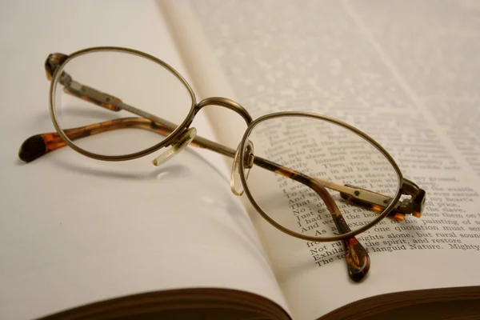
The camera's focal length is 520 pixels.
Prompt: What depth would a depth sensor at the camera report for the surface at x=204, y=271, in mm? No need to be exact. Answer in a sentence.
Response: I'd say 140 millimeters.

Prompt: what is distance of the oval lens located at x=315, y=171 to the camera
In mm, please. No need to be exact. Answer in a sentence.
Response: The oval lens located at x=315, y=171 sits about 176 millimeters away.

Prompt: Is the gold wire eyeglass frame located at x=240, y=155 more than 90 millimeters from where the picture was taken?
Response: Yes.

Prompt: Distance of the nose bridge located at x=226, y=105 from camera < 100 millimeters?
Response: No.

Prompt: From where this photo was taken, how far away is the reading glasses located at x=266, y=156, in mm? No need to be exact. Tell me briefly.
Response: About 182 millimeters from the camera.

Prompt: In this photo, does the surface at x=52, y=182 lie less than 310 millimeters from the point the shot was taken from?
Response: Yes.

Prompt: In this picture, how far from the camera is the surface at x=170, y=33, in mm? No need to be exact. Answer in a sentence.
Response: It's 222 millimeters away.

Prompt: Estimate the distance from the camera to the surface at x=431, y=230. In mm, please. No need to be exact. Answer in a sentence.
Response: The depth is 161 millimeters.

